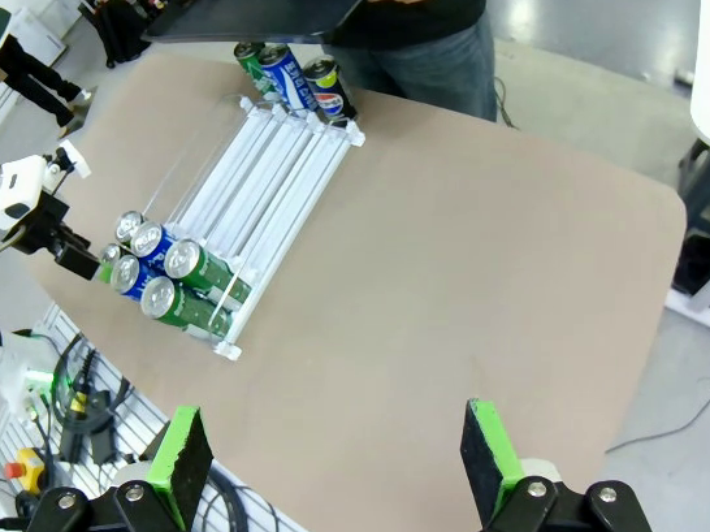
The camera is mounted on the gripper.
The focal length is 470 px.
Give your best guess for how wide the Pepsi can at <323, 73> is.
46 millimetres
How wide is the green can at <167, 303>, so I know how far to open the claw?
45 millimetres
